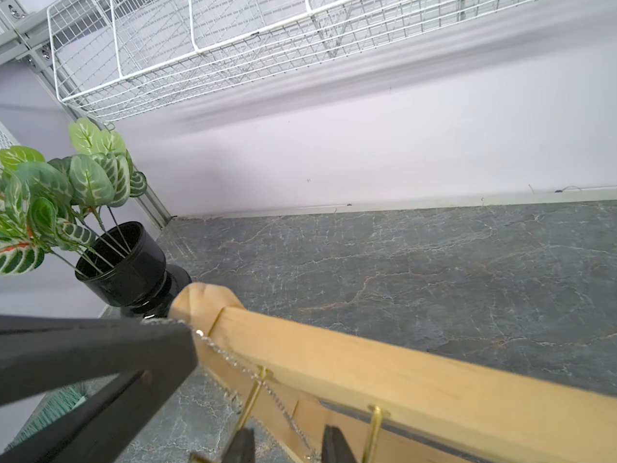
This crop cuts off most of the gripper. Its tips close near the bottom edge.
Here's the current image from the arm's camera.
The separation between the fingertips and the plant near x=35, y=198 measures 34.5 cm.
